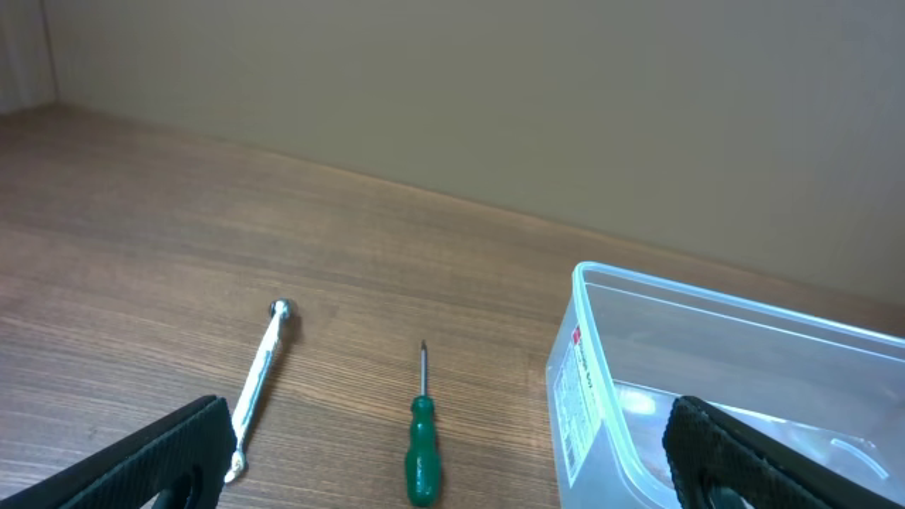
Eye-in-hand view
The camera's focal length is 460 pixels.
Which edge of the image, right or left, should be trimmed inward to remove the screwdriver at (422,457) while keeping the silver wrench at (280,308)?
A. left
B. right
B.
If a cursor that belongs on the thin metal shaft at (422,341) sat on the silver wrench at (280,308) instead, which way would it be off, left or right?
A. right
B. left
B.
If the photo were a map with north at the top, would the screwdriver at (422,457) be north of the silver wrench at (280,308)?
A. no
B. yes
A.
